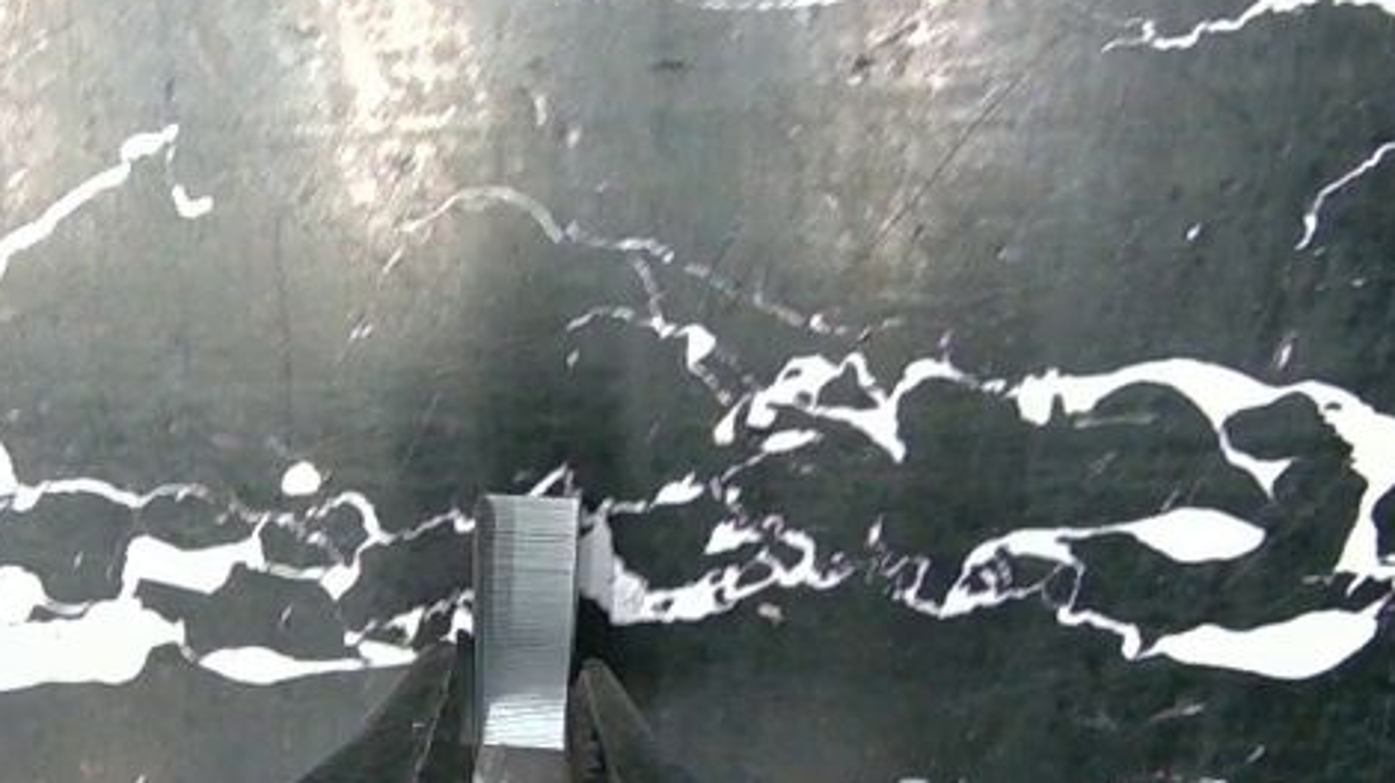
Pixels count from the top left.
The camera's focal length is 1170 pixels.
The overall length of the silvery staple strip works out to 1.3 inches.
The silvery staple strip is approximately 0.5 inches in width.
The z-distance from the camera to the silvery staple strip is 5.7 inches.
